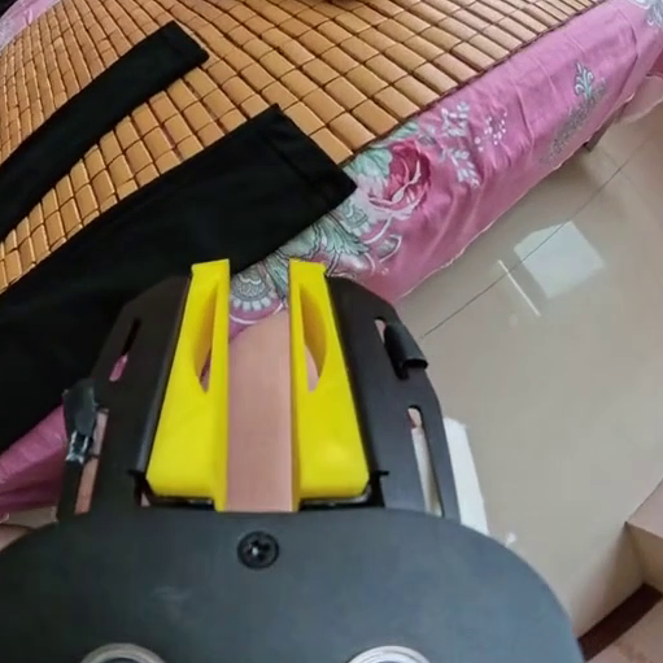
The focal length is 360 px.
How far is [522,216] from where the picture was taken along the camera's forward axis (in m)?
0.733

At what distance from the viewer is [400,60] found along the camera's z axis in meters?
0.263

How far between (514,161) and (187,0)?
45.6cm

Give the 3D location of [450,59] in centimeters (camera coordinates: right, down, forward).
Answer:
(11.8, -23.0, 25.6)

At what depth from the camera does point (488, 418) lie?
67.9cm

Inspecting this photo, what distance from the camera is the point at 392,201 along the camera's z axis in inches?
10.47

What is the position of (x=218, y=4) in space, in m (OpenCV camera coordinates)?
(-0.121, -0.393, 0.307)

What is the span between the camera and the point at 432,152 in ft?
0.845

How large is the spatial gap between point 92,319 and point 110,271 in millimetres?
43

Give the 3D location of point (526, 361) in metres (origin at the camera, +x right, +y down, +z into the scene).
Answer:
(0.388, 0.070, 0.686)

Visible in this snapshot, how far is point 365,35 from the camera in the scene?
27.3cm

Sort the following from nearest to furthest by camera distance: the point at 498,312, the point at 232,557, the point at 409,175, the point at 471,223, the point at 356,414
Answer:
the point at 232,557, the point at 356,414, the point at 409,175, the point at 471,223, the point at 498,312

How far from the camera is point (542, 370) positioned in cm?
68.1

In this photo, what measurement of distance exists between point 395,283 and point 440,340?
0.429m

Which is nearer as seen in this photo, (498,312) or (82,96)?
(82,96)

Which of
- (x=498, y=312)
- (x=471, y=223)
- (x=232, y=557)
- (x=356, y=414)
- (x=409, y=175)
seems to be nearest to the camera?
(x=232, y=557)

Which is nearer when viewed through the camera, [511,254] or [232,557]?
[232,557]

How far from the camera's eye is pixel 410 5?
0.273 m

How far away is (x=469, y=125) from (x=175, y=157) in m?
0.254

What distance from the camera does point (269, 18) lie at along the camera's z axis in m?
0.291

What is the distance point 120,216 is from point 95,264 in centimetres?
4.7

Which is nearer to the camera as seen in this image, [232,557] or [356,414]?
[232,557]

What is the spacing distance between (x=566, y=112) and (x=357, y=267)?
266 millimetres
